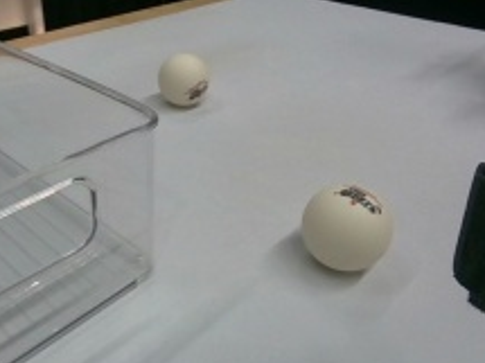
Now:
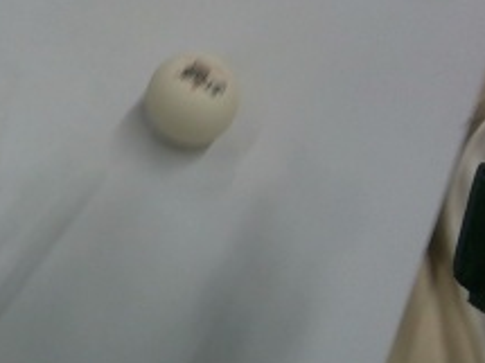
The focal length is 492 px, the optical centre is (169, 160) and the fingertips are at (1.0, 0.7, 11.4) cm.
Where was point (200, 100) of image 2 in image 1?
[359, 215]
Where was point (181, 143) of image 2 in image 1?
[335, 269]
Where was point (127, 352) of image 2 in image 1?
out of view
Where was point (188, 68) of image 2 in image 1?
[345, 190]
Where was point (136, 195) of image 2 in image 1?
[286, 307]
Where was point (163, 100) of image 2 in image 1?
[320, 218]
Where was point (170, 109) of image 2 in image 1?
[327, 226]
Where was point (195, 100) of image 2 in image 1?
[354, 214]
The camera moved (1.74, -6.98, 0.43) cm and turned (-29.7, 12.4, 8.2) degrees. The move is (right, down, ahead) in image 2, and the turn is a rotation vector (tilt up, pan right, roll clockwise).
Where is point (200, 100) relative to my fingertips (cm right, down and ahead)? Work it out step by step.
In image 1: (359, 215)
Lens distortion: small
Corrected for the turn = (359, 215) rotated by (29.7, -12.4, -8.2) degrees = (241, -70)
Disparity in y = -70 - 100 = -170 px
Pixels from centre = -70 - 160 = -230 px
Depth = (focal length * move down - pixels from centre * move ahead) / disparity = (492 * (-6.98) - (-230) * 0.43) / (-170) = (-3434.16 - (-98.9)) / (-170) = -3335.26 / (-170) = 19.6 cm
Right of the camera = (x - centre x) * depth / focal length = (200 - 169) * 19.6 / 492 = 1.2 cm
Down from the camera = (y - centre y) * depth / focal length = (100 - 160) * 19.6 / 492 = -2.4 cm
Offset = (right, down, depth) - fingertips = (1.2, -2.4, 19.6) - (1.0, 0.7, 11.4) = (0.2, -3.1, 8.2) cm
Between the fingers? no
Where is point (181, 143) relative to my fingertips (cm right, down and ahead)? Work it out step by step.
In image 1: (335, 269)
Lens distortion: small
Corrected for the turn = (335, 269) rotated by (29.7, -12.4, -8.2) degrees = (219, -9)
Disparity in y = -9 - 143 = -152 px
Pixels from centre = -9 - 160 = -169 px
Depth = (focal length * move down - pixels from centre * move ahead) / disparity = (492 * (-6.98) - (-169) * 0.43) / (-152) = (-3434.16 - (-72.67)) / (-152) = -3361.49 / (-152) = 22.1 cm
Right of the camera = (x - centre x) * depth / focal length = (181 - 169) * 22.1 / 492 = 0.5 cm
Down from the camera = (y - centre y) * depth / focal length = (143 - 160) * 22.1 / 492 = -0.8 cm
Offset = (right, down, depth) - fingertips = (0.5, -0.8, 22.1) - (1.0, 0.7, 11.4) = (-0.5, -1.5, 10.7) cm
Between the fingers? no
